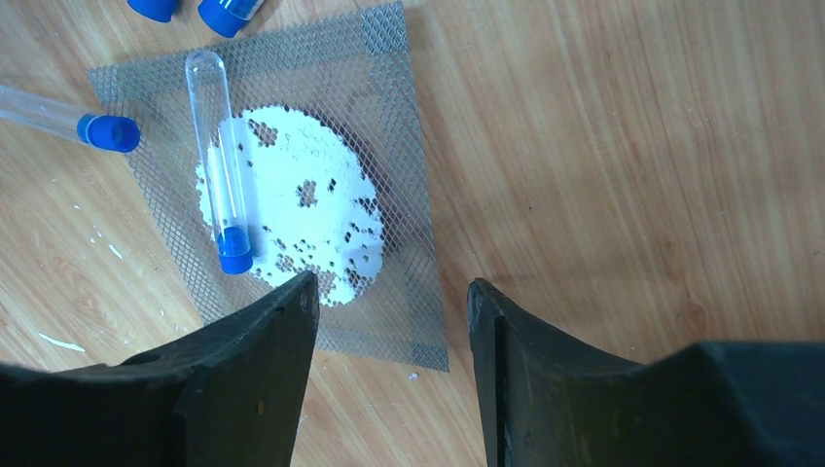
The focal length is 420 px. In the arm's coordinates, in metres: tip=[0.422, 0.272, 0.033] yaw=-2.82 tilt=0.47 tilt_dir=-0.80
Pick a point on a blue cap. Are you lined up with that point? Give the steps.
Blue cap: pixel (225, 23)
Spot straight below the gripper: (399, 264)
Gap right in the picture ≈ -0.051 m
Gap up in the picture ≈ 0.084 m
Picture right, in the arm's axes = (cos(yaw), sin(yaw)) = (cos(-2.82), sin(-2.82)) = (-0.949, -0.316)
Picture up, in the arm's axes = (-sin(yaw), cos(yaw)) = (0.316, -0.949)
Move = gap right × picture right + gap up × picture up = -0.051 × (-0.949, -0.316) + 0.084 × (0.316, -0.949) = (0.075, -0.064) m
New position = tip + move = (0.422, 0.272) + (0.075, -0.064) = (0.497, 0.208) m
Length of the move = √(0.075² + (-0.064)²) = 0.099 m
Lined up (within 0.02 m)? 0.099 ≥ 0.02, so no
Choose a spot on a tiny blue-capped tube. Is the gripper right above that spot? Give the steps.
Tiny blue-capped tube: pixel (207, 83)
Spot straight below the gripper: (399, 264)
Gap right in the picture ≈ -0.068 m
Gap up in the picture ≈ 0.066 m
Picture right, in the arm's axes = (cos(yaw), sin(yaw)) = (cos(-2.82), sin(-2.82)) = (-0.949, -0.316)
Picture up, in the arm's axes = (-sin(yaw), cos(yaw)) = (0.316, -0.949)
Move = gap right × picture right + gap up × picture up = -0.068 × (-0.949, -0.316) + 0.066 × (0.316, -0.949) = (0.085, -0.041) m
New position = tip + move = (0.422, 0.272) + (0.085, -0.041) = (0.507, 0.231) m
Length of the move = √(0.085² + (-0.041)²) = 0.094 m
Lined up (within 0.02 m)? 0.094 ≥ 0.02, so no
